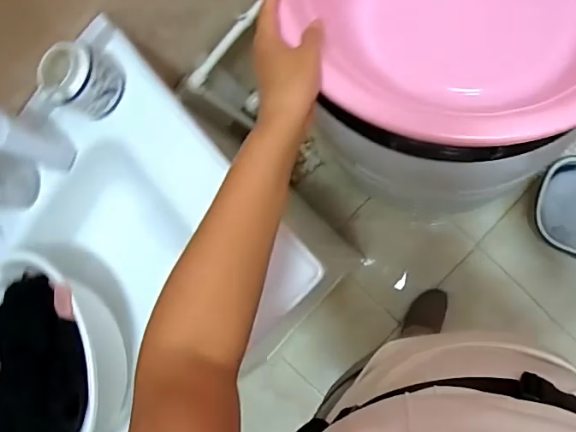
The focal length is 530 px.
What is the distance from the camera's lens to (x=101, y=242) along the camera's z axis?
84.3 centimetres

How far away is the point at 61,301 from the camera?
2.230 ft

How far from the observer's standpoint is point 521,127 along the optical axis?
0.46 m

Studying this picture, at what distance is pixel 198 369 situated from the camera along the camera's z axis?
0.36 metres

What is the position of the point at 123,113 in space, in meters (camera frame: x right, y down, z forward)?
(-0.243, -0.143, 0.723)

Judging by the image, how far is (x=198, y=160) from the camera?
0.69 meters

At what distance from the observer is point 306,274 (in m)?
0.63

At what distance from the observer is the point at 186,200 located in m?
0.72

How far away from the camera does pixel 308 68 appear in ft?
1.55

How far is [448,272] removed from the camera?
1.33m
